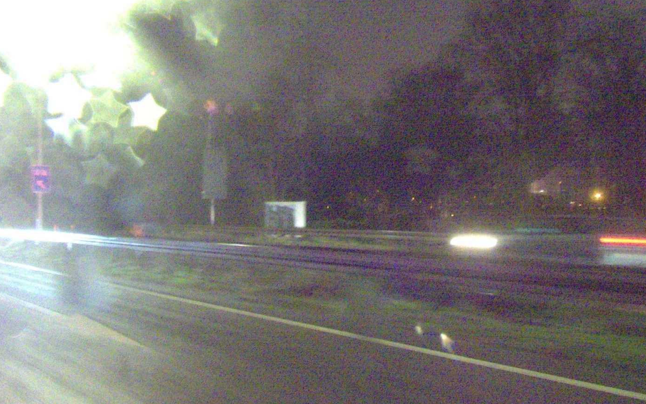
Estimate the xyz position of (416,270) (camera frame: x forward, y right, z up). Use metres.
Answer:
(6.34, 1.25, -0.89)

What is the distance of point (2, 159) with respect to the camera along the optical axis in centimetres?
1438

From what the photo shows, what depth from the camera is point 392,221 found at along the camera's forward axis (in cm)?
2268

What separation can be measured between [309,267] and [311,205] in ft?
65.3

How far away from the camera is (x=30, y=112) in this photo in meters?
14.6

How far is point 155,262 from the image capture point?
10.9m

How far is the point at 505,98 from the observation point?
2572 cm

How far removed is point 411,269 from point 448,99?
31498 millimetres

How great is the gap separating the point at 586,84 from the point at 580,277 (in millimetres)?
22210

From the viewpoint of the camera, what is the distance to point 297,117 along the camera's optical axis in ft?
97.5

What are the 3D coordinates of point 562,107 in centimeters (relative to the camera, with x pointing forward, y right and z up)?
(2113, 1044, 401)

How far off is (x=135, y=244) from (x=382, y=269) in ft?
22.0

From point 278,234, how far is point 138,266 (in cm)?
1176

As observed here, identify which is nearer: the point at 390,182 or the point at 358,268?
the point at 358,268

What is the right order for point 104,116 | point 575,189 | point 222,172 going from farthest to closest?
point 104,116
point 222,172
point 575,189

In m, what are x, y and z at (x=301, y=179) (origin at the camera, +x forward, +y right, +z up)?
(31.31, -1.47, 1.47)

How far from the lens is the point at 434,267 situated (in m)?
6.22

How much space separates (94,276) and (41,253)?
4.67 metres

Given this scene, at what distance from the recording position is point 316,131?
3202 centimetres

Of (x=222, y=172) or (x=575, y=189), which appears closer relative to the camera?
(x=575, y=189)

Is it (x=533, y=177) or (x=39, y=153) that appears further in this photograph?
(x=39, y=153)

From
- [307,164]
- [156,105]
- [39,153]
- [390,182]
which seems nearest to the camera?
[307,164]

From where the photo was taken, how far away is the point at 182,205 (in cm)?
3380
